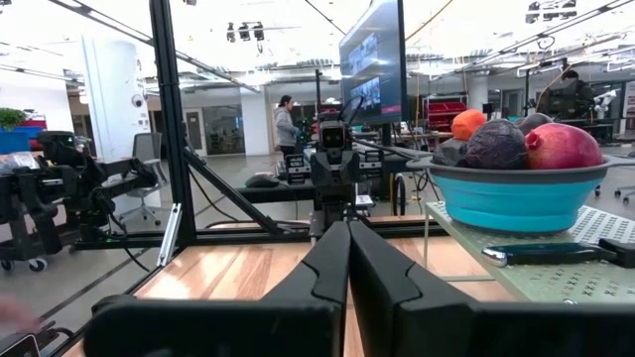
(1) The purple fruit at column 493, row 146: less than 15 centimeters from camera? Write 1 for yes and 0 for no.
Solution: 0
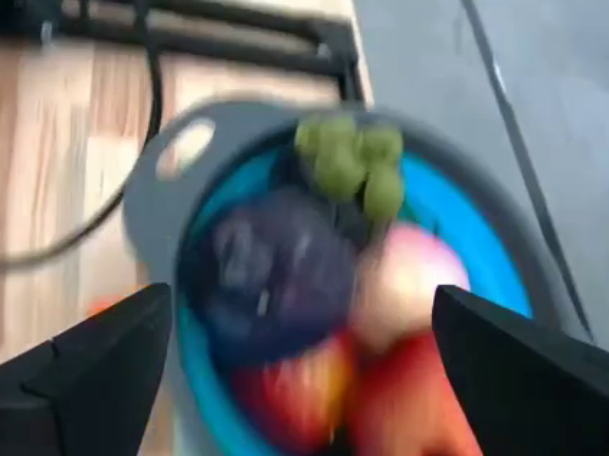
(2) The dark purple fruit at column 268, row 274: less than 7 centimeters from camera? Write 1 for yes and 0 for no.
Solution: 0
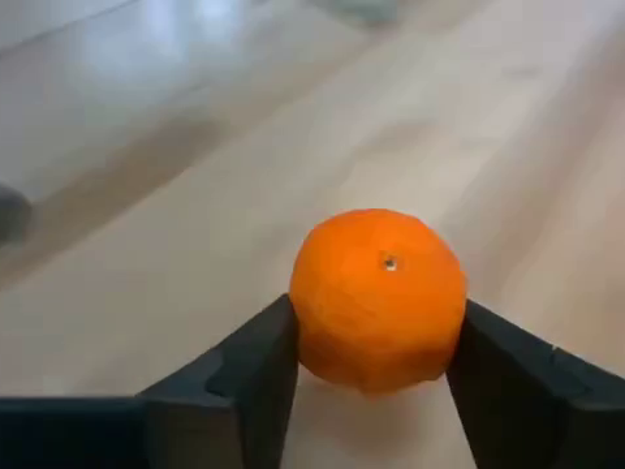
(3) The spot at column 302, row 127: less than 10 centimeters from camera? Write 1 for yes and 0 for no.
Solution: 0
